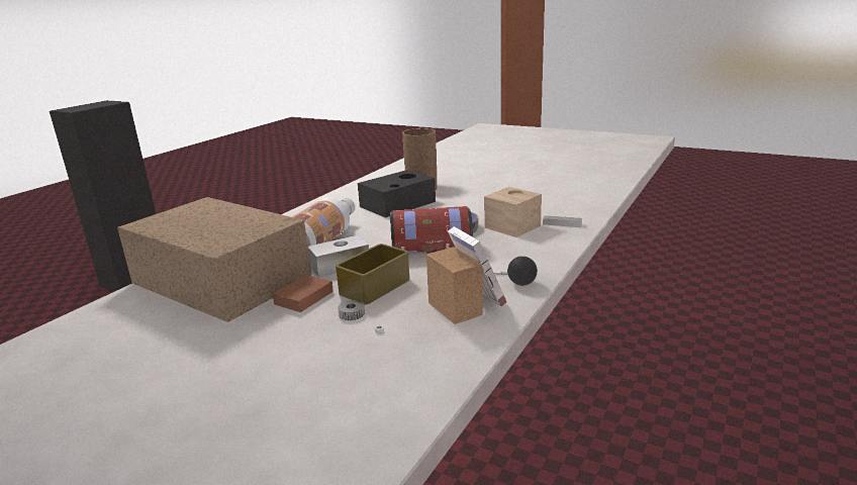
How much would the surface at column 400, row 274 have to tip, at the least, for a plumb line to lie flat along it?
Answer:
0 deg
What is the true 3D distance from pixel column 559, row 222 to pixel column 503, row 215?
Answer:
4 in
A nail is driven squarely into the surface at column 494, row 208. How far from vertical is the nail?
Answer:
90 deg
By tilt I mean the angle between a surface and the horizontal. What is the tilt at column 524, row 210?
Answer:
90 deg
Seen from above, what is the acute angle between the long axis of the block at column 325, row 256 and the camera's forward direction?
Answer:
64 deg
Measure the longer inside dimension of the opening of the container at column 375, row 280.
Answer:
3 in
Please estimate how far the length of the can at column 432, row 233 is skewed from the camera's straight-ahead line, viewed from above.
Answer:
88 deg
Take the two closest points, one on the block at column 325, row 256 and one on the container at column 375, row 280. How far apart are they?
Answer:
1 in
